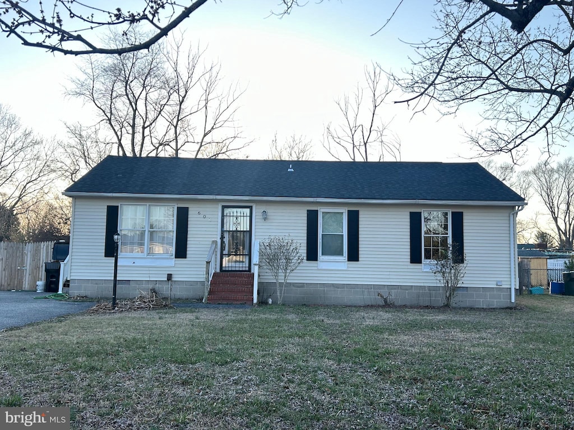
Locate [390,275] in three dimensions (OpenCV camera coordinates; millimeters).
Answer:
(3035, 1759, 12891)

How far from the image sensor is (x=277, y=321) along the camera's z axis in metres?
9.05

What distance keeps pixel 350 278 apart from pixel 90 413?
9695 millimetres

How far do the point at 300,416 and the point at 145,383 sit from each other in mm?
1780

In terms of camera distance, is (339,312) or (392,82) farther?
(339,312)

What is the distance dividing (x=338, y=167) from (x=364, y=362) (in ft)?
34.9

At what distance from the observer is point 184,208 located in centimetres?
1301

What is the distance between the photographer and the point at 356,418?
391cm

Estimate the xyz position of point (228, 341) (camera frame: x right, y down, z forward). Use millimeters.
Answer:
(-882, 1930, 6715)

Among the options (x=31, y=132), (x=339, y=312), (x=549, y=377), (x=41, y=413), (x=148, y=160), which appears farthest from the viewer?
(x=31, y=132)

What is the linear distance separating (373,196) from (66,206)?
2038 centimetres

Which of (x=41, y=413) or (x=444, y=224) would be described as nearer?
(x=41, y=413)

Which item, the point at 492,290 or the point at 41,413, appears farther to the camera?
the point at 492,290

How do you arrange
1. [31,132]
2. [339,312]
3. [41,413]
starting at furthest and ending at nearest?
[31,132] > [339,312] > [41,413]

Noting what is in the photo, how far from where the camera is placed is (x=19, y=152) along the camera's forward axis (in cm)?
2636

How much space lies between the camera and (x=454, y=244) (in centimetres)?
1273

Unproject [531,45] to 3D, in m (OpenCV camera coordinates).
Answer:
(3.07, -2.14, 5.56)

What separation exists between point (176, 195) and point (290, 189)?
131 inches

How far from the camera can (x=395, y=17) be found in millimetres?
4434

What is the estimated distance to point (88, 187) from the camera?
1287 centimetres

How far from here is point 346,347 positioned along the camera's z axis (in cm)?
650

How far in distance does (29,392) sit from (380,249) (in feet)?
33.3

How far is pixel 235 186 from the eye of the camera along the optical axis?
13.4 metres
